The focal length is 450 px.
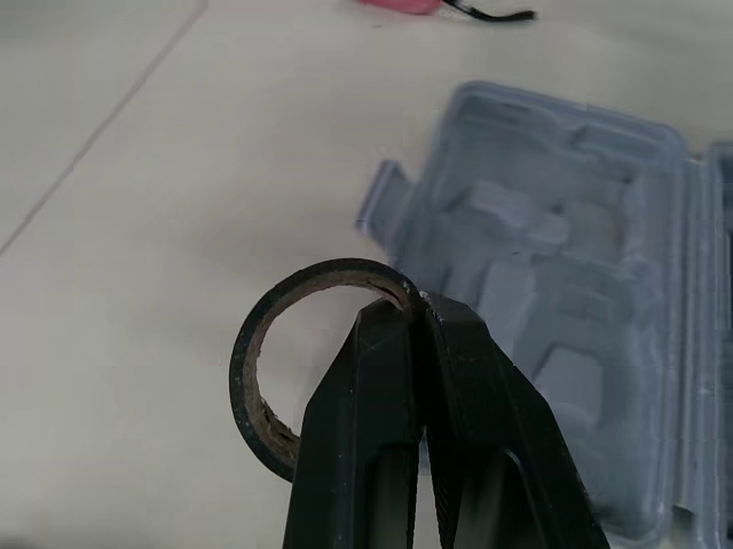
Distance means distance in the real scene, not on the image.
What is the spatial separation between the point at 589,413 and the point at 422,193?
11.7cm

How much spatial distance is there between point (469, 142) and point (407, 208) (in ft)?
0.201

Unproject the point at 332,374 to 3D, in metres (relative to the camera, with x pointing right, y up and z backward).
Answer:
(-0.006, -0.016, -0.071)

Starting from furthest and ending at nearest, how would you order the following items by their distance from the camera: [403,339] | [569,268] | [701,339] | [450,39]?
1. [450,39]
2. [569,268]
3. [701,339]
4. [403,339]

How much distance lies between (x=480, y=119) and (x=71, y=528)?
0.850 feet

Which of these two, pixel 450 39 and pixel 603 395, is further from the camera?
pixel 450 39

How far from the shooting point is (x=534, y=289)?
0.655 ft

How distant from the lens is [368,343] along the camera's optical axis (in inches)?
2.86

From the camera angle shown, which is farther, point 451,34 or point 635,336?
point 451,34

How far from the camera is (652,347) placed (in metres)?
0.183

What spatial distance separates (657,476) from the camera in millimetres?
160

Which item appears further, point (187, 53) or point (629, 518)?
point (187, 53)

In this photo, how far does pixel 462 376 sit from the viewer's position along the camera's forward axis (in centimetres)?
6.6

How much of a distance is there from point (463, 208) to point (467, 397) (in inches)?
6.46

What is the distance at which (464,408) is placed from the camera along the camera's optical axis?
0.199ft

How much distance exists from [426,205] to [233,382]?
0.154 meters

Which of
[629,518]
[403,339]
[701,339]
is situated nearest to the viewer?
[403,339]

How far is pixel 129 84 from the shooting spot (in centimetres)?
27.6

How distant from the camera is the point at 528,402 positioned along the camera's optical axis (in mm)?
64

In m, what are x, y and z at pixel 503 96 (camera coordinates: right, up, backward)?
(0.071, 0.094, -0.238)

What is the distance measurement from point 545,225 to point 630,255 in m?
0.040

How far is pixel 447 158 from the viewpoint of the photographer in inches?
9.06

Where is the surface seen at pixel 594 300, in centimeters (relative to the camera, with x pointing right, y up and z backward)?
(10.1, -1.2, -20.0)
